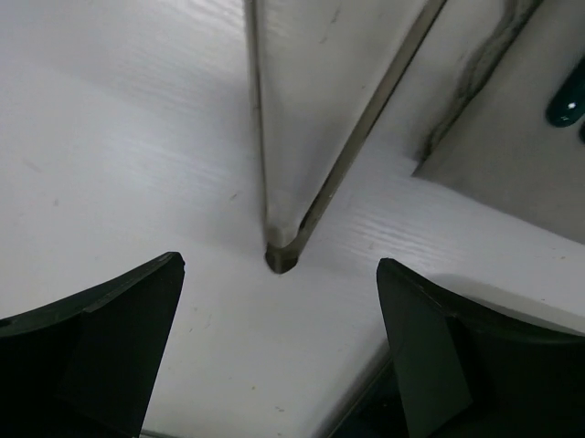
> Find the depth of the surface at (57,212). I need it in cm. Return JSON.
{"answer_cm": 22.0}
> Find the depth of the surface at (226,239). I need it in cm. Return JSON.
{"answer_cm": 22.7}
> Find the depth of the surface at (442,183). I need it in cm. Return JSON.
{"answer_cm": 20.3}
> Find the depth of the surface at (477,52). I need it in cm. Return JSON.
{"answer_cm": 16.6}
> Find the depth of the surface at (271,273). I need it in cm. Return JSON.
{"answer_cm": 23.9}
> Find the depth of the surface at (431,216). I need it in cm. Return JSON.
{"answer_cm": 21.4}
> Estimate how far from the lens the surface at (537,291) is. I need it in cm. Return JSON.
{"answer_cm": 24.0}
